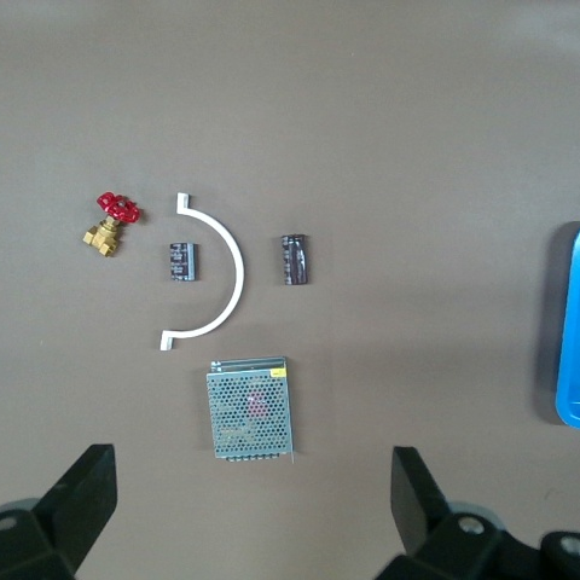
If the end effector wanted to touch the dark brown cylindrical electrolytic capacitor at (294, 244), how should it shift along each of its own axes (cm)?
2.3 centimetres right, then 8.8 centimetres up, then 41.8 centimetres forward
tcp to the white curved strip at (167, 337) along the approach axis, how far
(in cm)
42.0 centimetres
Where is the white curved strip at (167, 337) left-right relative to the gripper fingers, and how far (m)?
0.135 metres left
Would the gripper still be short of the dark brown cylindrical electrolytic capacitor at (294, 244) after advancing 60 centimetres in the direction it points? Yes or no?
no
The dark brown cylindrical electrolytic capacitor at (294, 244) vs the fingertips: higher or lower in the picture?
higher
